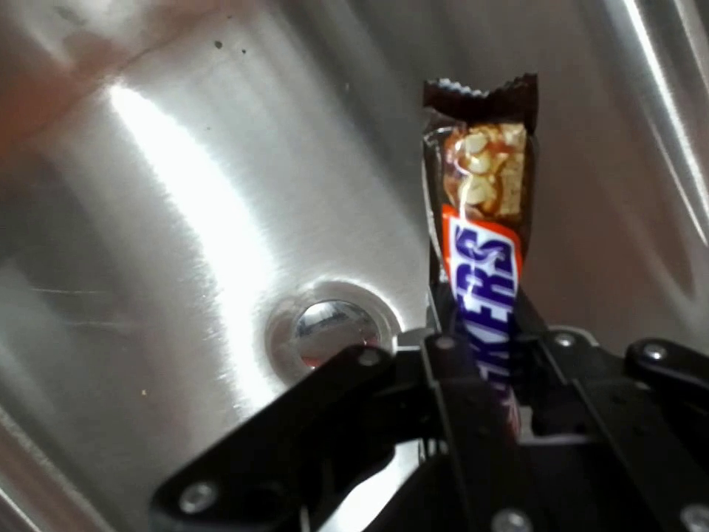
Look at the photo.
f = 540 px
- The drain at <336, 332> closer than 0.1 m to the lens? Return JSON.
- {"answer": false}
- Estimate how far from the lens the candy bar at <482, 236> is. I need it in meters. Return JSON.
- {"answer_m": 0.139}
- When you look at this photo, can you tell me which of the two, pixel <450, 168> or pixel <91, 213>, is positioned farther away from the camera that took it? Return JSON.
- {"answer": "pixel <91, 213>"}
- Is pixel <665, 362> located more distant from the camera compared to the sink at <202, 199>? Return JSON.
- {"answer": false}
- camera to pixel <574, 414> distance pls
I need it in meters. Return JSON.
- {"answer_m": 0.101}
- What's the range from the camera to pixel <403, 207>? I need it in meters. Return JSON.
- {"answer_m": 0.236}
